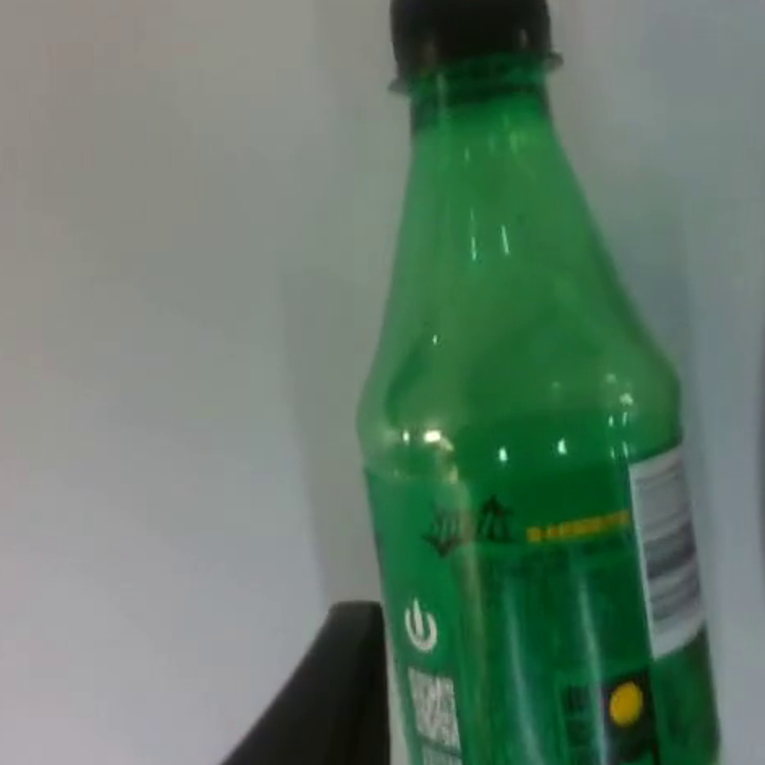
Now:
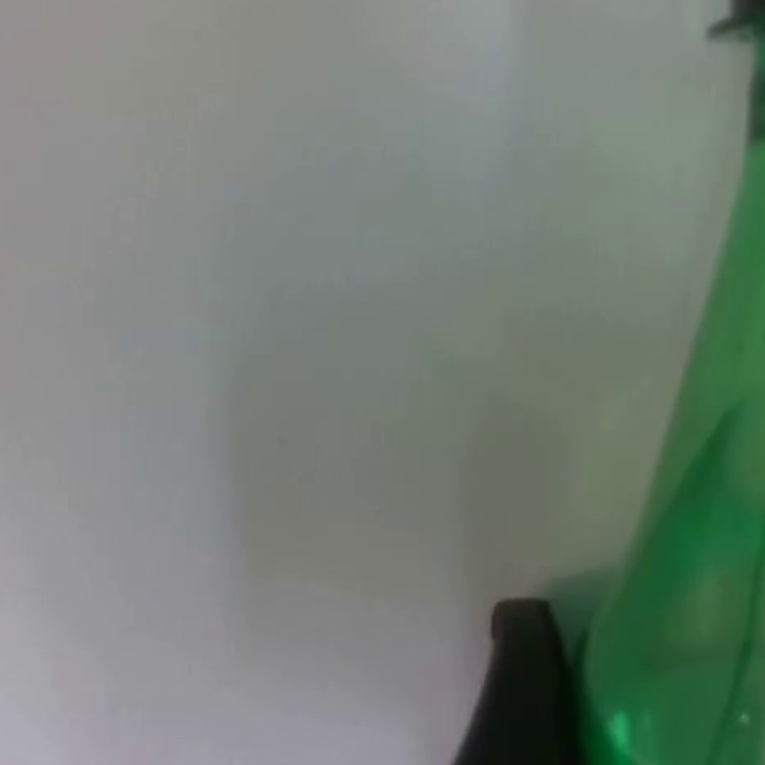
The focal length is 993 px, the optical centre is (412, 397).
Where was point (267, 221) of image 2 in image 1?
[228, 206]
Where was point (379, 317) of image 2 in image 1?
[291, 255]
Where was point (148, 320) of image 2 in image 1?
[168, 262]
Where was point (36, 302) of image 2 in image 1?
[110, 255]
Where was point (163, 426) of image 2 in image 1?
[178, 319]
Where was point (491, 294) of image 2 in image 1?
[351, 240]
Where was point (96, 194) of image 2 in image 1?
[139, 196]
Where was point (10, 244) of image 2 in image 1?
[96, 225]
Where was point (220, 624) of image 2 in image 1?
[214, 431]
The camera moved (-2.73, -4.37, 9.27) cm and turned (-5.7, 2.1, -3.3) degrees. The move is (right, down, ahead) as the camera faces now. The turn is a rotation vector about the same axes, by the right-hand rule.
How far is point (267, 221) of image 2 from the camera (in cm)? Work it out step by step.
Match in image 1: (228, 206)
Lens distortion: small
Corrected for the turn = (228, 206) rotated by (5.7, -2.1, 3.3) degrees = (200, 88)
Disparity in y = 88 - 221 = -133 px
Pixels from centre = 88 - 397 = -309 px
Depth = (focal length * move down - pixels from centre * move ahead) / disparity = (993 * (-4.37) - (-309) * 9.27) / (-133) = (-4339.41 - (-2864.43)) / (-133) = -1474.98 / (-133) = 11.1 cm
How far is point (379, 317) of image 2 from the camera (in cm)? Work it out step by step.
Match in image 1: (291, 255)
Lens distortion: small
Corrected for the turn = (291, 255) rotated by (5.7, -2.1, 3.3) degrees = (263, 143)
Disparity in y = 143 - 317 = -174 px
Pixels from centre = 143 - 397 = -254 px
Depth = (focal length * move down - pixels from centre * move ahead) / disparity = (993 * (-4.37) - (-254) * 9.27) / (-174) = (-4339.41 - (-2354.58)) / (-174) = -1984.83 / (-174) = 11.4 cm
